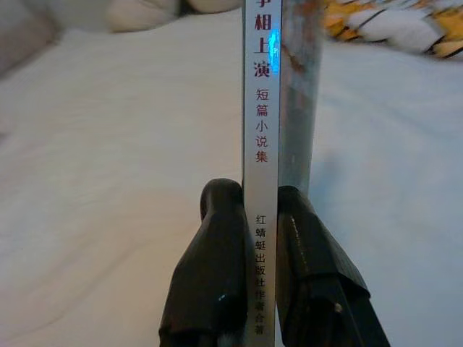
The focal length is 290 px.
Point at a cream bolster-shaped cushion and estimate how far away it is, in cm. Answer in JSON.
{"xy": [127, 14], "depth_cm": 90.5}
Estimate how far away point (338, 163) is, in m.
0.315
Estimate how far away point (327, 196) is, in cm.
28.6
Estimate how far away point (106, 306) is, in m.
0.247
